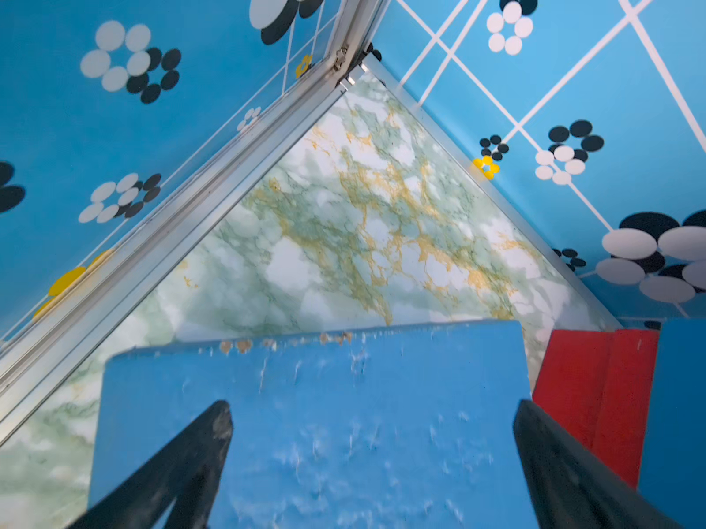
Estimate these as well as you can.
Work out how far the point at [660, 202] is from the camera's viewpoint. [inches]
12.3 in.
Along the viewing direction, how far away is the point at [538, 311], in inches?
15.8 in.
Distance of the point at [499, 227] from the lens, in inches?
15.7 in.
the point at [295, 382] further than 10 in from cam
Nope.
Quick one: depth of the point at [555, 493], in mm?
79 mm.
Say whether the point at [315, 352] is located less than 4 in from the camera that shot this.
Nope.
